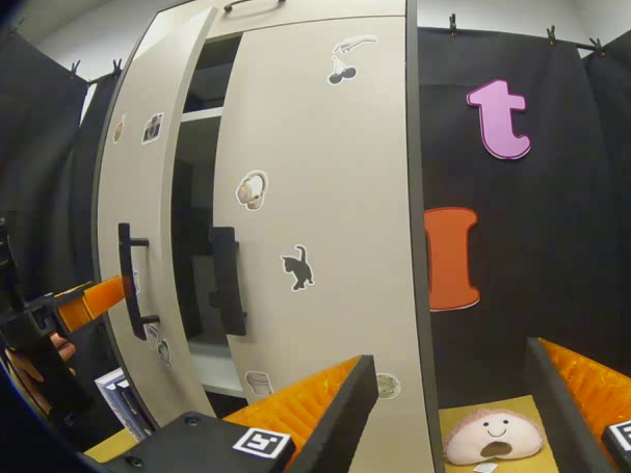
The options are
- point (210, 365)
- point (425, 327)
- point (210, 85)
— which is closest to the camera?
point (425, 327)

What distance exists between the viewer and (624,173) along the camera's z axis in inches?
25.34

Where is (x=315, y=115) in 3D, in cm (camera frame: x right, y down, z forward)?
(-0.8, -16.5, 38.8)

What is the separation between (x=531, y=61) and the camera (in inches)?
29.80

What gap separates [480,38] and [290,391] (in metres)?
1.163

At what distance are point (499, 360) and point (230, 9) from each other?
1.191 meters

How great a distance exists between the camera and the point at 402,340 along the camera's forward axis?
1.198 feet

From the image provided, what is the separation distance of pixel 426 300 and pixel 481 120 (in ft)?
2.329

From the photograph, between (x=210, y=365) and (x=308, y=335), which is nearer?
(x=308, y=335)

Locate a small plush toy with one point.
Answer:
(495, 436)

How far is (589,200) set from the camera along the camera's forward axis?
722 millimetres

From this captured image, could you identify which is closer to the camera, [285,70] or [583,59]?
[285,70]

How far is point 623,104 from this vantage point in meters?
0.599

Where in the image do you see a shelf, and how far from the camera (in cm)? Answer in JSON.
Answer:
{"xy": [202, 113], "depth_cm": 48.4}

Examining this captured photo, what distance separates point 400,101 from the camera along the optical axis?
0.367 m

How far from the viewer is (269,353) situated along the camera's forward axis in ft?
1.298

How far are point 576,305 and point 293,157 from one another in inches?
36.80

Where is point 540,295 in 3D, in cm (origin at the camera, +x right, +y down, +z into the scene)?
(62.5, 21.3, 77.9)

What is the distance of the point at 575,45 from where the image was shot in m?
0.711

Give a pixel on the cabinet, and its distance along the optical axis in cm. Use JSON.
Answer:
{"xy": [272, 221], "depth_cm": 39.5}
